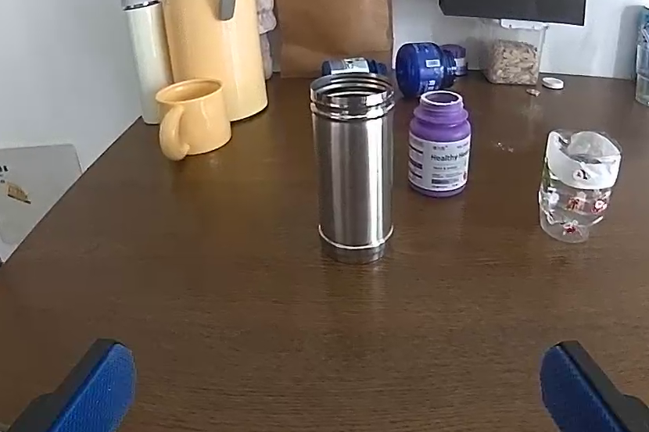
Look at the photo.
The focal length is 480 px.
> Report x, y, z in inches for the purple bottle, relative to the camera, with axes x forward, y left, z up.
18.1, -3.9, 2.4
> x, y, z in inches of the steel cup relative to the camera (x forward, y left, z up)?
14.2, -0.5, 1.3
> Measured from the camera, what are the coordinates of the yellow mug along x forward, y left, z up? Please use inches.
23.2, 7.2, 4.6
